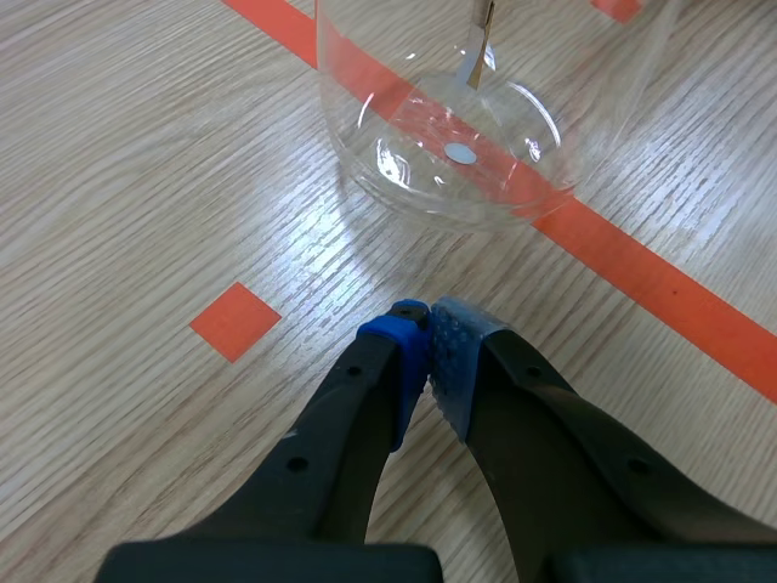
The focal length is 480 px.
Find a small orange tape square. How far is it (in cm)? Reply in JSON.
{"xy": [238, 318], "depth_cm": 14.5}
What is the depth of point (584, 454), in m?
0.067
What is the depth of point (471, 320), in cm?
10.6
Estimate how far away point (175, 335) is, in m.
0.142
